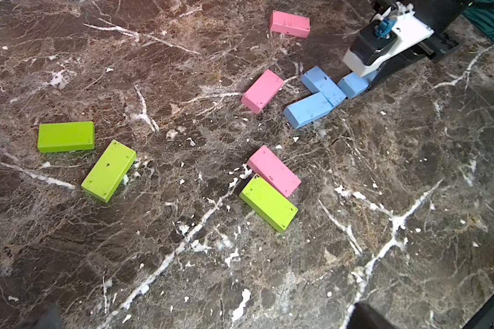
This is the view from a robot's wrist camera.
Is the robot hand farther left than the paired pink block at pixel <265, 162>?
a) Yes
b) No
a)
Is the straight-line separation between the paired lime green block at pixel <259, 195> and the gripper's fingertips at most 40 cm?
a) Yes
b) No
a)
